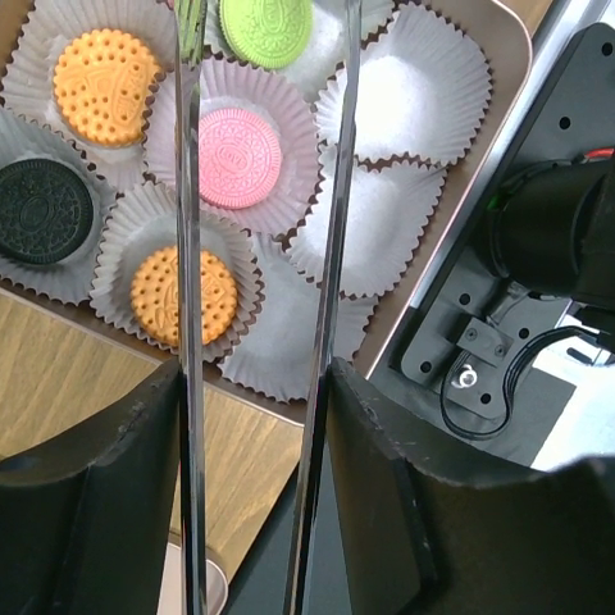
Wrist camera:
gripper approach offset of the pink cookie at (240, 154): 12 cm.
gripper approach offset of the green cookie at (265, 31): 14 cm.
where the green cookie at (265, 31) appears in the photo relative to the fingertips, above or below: Above.
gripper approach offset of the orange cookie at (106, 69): 14 cm.
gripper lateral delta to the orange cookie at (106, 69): 6 cm to the left.
